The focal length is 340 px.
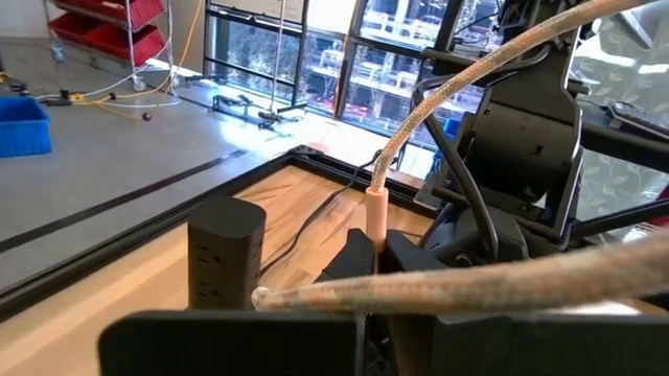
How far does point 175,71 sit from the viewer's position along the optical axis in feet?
12.534

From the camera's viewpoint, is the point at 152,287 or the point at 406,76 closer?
the point at 152,287

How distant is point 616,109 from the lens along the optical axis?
0.948m

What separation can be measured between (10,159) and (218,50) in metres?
2.333

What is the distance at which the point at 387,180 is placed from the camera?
810 millimetres

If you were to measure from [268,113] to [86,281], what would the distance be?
3.278 m

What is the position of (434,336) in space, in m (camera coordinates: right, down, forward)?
(0.015, 0.023, 0.053)

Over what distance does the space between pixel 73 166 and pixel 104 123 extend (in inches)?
32.17

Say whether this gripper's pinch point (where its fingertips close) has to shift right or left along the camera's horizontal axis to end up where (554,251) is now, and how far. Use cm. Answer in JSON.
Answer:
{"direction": "right", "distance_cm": 11.7}

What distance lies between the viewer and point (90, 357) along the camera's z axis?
0.322 meters

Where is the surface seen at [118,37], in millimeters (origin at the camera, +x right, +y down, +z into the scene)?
(-2313, -1633, 3539)

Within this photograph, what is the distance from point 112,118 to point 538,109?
3.429 metres

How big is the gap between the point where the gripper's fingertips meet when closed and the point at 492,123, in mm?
160

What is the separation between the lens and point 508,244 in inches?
6.71

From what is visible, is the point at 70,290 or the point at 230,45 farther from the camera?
the point at 230,45

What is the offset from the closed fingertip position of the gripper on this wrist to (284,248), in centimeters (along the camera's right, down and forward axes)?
(-9.3, 7.0, 42.2)

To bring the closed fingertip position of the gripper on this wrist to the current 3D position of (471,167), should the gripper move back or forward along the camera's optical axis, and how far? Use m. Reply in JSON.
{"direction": "forward", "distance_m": 0.117}

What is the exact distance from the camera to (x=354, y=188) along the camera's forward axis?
2.543 ft

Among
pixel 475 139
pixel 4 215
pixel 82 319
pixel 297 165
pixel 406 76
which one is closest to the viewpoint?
pixel 475 139

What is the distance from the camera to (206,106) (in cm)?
367.4

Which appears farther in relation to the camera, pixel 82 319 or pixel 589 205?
pixel 589 205

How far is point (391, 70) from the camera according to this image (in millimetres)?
3303

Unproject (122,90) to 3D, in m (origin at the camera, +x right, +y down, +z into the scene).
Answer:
(-2.195, -1.035, 3.429)

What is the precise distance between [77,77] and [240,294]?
13.872 feet

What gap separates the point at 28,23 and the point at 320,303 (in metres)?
5.118

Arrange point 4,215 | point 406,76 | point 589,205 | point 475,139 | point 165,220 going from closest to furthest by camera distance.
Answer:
1. point 475,139
2. point 165,220
3. point 4,215
4. point 589,205
5. point 406,76

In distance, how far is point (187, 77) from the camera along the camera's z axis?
12.518ft
